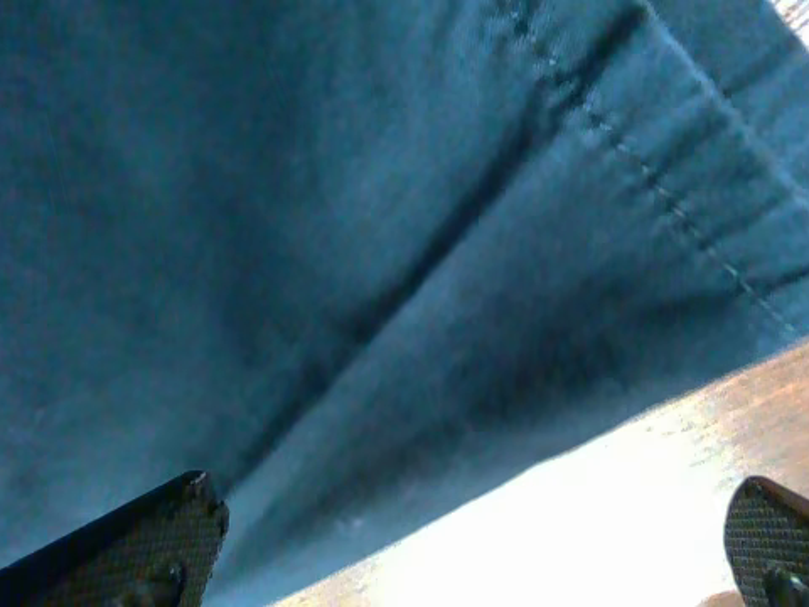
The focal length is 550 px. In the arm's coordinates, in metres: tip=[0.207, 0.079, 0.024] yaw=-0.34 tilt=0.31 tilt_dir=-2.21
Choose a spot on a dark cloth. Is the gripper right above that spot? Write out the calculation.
Dark cloth: pixel (221, 162)
Going straight down, the gripper lands at: (489, 357)
Error right in the image ≈ -0.046 m
Error up in the image ≈ 0.046 m
Image right, in the arm's axes = (cos(yaw), sin(yaw)) = (cos(-0.34), sin(-0.34)) = (0.943, -0.333)
Image up, in the arm's axes = (-sin(yaw), cos(yaw)) = (0.333, 0.943)
Move = error right × image right + error up × image up = -0.046 × (0.943, -0.333) + 0.046 × (0.333, 0.943) = (-0.028, 0.059) m
Target = tip + move = (0.207, 0.079) + (-0.028, 0.059) = (0.179, 0.138) m
Distance to move = √((-0.028)² + 0.059²) = 0.065 m
Lined up (within 0.02 m)? 0.065 ≥ 0.02, so no
